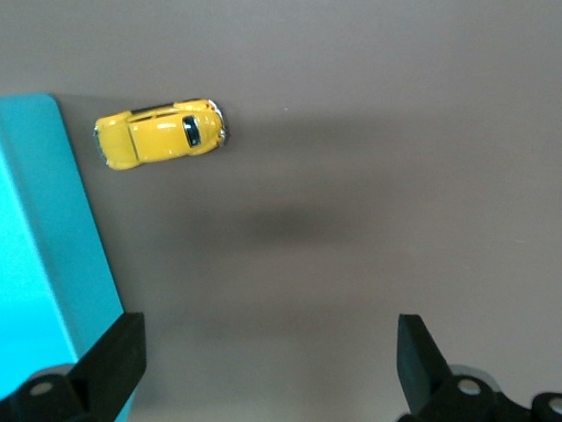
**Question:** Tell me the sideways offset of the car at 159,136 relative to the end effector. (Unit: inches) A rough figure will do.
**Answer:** Left by 4 inches

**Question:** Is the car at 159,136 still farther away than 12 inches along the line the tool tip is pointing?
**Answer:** Nope

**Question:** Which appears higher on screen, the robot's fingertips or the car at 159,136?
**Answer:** The car at 159,136

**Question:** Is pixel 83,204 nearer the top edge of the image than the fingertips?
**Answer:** Yep

